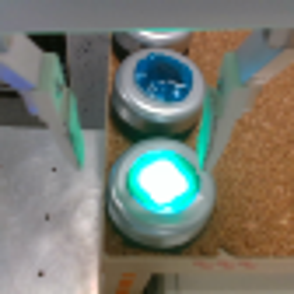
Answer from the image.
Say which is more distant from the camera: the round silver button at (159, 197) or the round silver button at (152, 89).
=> round silver button at (152, 89)
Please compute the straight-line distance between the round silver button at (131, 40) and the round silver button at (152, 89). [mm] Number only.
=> 61
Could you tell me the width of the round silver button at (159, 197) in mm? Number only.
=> 62
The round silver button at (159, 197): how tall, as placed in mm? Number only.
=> 38
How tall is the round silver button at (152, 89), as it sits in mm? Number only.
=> 44
